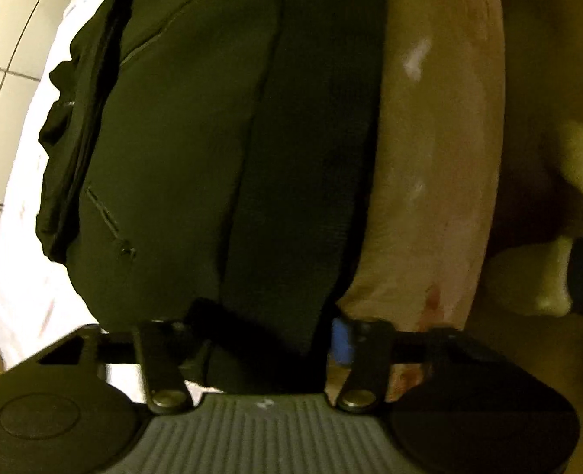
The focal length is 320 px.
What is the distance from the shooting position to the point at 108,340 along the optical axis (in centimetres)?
8.5

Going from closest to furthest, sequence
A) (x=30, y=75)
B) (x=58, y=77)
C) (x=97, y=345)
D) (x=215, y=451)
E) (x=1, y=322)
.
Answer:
(x=215, y=451)
(x=97, y=345)
(x=58, y=77)
(x=1, y=322)
(x=30, y=75)

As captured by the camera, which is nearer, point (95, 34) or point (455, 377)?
point (455, 377)

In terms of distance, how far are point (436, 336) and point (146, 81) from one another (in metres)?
0.270

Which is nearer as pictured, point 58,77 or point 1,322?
point 58,77

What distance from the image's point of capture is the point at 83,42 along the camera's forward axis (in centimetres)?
42.1

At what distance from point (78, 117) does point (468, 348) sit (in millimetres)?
490

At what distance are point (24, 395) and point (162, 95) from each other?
21.7 centimetres

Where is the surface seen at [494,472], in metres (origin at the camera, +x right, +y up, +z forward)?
(0.036, -0.040, 0.037)

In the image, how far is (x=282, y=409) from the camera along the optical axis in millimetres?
61

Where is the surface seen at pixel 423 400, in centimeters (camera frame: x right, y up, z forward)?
(2.9, -3.5, 6.0)

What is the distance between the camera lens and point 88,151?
0.323 meters

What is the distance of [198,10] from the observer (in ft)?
0.615

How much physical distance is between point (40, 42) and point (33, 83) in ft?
1.025

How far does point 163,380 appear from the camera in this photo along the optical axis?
6.7 cm

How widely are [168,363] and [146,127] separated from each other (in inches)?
7.74

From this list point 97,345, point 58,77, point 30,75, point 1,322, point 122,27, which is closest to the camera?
point 97,345

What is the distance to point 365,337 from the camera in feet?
0.310

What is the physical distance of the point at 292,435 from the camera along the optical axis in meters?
0.053

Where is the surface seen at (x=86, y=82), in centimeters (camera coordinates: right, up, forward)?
(-28.9, 22.4, 36.1)

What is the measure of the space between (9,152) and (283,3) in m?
2.042

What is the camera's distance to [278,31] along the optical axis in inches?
5.78

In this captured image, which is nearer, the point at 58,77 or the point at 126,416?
the point at 126,416
